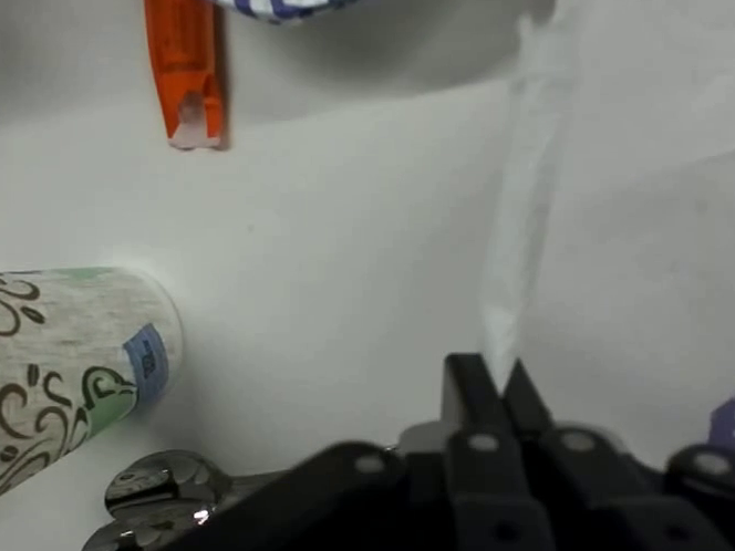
Operator: How much distance separates the camera from the point at (587,461)?
Robot: The z-distance from the camera to the point at (587,461) is 4.8 inches.
Operator: How much distance separates the camera from the point at (277,492)?
Robot: The z-distance from the camera to the point at (277,492) is 4.3 inches.
Operator: How much distance separates the camera from the point at (318,80)?
Robot: The z-distance from the camera to the point at (318,80) is 11.3 inches.
Operator: How much distance separates the camera from the point at (122,16)?
Robot: The z-distance from the camera to the point at (122,16) is 12.6 inches.
